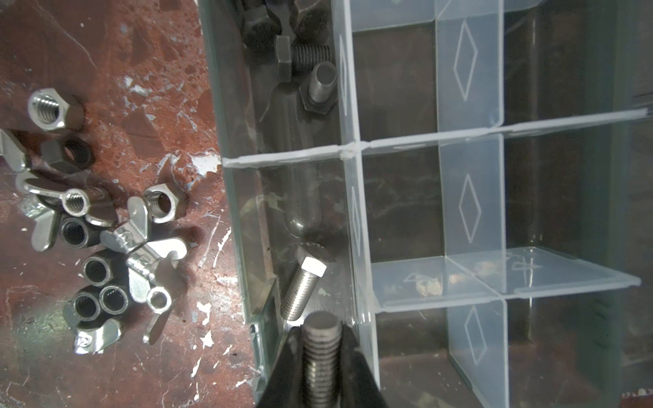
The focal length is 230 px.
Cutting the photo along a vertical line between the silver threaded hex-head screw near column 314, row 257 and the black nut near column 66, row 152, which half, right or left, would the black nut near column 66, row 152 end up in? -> left
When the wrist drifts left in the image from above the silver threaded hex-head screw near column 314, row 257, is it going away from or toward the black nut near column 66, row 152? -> toward
